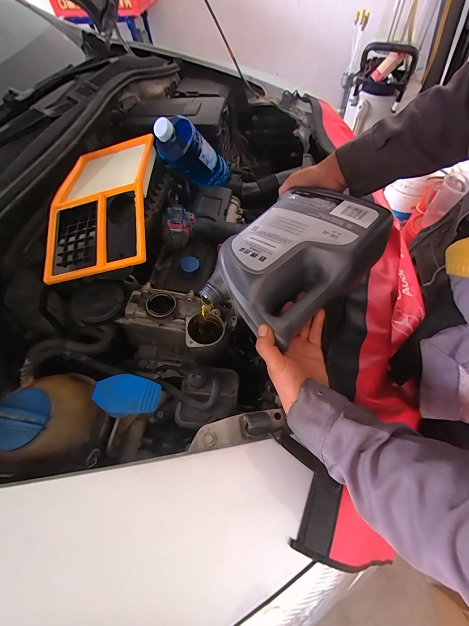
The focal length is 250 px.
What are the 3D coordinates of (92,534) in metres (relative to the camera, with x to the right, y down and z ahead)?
(-0.152, 0.237, 0.273)

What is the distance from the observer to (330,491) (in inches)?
12.21

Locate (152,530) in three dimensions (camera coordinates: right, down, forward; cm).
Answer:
(-8.9, 23.6, 27.6)

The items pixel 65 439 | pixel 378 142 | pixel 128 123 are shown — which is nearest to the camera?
pixel 65 439

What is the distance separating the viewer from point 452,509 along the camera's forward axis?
0.624 ft

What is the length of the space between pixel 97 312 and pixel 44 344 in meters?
0.09

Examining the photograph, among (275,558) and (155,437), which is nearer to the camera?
(275,558)

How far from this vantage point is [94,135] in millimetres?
767

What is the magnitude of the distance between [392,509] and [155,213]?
0.62 m

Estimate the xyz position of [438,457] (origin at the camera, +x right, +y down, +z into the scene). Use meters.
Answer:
(0.182, 0.129, 0.226)

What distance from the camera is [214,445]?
0.34 metres

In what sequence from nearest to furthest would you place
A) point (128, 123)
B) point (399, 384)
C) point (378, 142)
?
1. point (378, 142)
2. point (399, 384)
3. point (128, 123)

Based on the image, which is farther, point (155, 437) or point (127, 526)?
point (155, 437)

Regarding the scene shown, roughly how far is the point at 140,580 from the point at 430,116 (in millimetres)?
659

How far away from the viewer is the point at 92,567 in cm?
26.6

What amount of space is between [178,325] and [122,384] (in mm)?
145

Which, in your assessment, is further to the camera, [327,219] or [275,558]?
[327,219]

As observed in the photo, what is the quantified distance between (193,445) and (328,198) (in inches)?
17.37

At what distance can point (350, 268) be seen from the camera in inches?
14.82

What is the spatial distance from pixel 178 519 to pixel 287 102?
3.904 feet

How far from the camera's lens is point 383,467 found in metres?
0.24

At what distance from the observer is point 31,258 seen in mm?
504

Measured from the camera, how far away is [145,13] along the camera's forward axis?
1.70m
